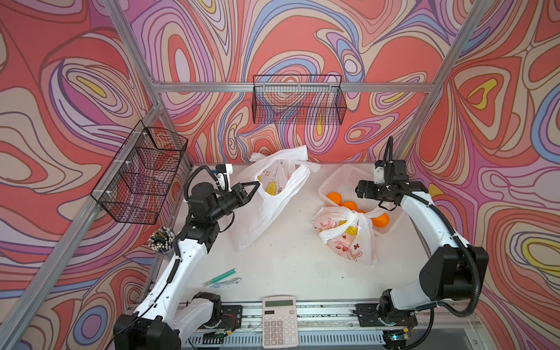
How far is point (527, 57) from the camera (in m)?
0.581
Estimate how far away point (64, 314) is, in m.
0.539
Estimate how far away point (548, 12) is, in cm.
53.4
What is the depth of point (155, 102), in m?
0.940
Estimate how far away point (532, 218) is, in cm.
56.3
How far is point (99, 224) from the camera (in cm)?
66.0
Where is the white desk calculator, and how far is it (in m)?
(280, 317), 0.730 m
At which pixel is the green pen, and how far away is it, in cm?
(206, 283), 81.2 cm
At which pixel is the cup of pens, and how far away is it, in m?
(159, 238), 0.771 m
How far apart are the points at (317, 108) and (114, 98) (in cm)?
79.7
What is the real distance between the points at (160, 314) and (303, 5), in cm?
97.2
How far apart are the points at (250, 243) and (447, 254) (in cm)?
60.7
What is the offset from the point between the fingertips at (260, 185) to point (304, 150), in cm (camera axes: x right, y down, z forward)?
15.1, -12.2, 5.0
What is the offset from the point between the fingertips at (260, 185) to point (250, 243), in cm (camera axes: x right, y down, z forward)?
-4.8, 22.7, 11.5
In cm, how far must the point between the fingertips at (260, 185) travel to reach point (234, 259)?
32.4
